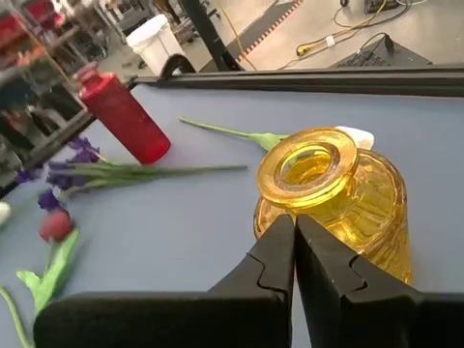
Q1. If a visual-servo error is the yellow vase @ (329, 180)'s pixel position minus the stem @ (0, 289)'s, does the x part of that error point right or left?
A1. Right.

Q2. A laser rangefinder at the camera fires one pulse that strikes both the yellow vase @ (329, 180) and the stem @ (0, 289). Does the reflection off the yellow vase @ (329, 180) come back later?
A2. No.

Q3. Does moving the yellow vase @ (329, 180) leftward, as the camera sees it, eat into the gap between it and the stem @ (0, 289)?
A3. Yes.

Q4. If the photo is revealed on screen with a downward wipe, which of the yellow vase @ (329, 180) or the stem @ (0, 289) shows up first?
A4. The yellow vase.

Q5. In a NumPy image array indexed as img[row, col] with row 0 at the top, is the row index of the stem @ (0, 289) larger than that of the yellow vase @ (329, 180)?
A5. Yes.

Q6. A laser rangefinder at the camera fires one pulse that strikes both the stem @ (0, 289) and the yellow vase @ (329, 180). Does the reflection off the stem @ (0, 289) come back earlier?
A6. No.

